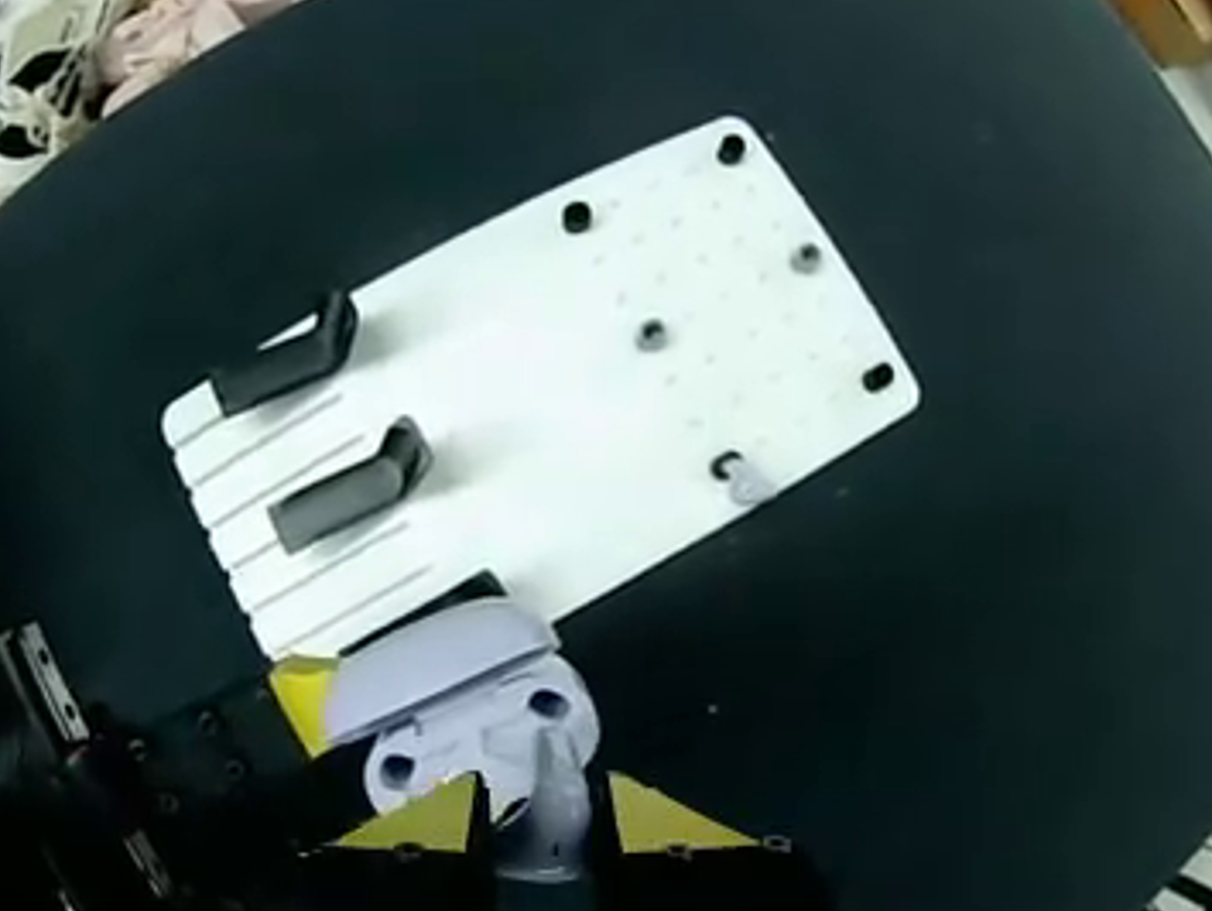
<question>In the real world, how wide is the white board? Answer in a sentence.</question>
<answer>Measured across, the white board comes to 15.9 cm.</answer>
